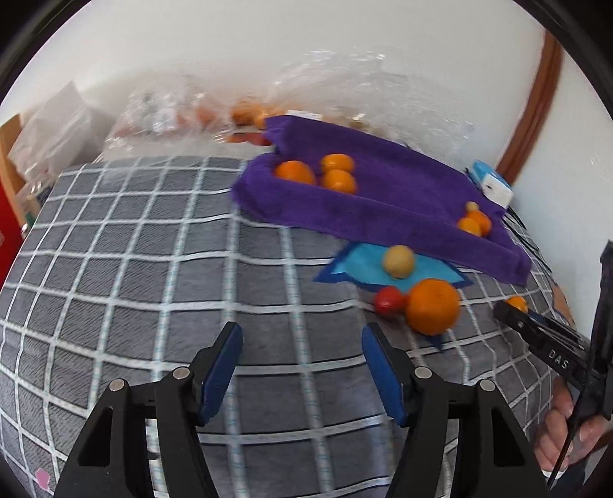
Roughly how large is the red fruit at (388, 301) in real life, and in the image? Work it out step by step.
Real span ≈ 1.9 cm
Edges: (384, 287), (393, 314)
Span in the image = √((393 − 384)² + (314 − 287)²) = 28 px
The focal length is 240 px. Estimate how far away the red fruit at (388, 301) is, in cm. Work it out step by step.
Depth = focal length × real span / span in the image = 240 × 1.9 / 28 = 16.3 cm
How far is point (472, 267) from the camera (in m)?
0.217
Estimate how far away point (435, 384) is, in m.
0.062
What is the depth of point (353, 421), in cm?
10.7
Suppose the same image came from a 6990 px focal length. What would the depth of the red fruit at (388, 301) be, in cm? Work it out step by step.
Depth = focal length × real span / span in the image = 6990 × 1.9 / 28 = 474.3 cm
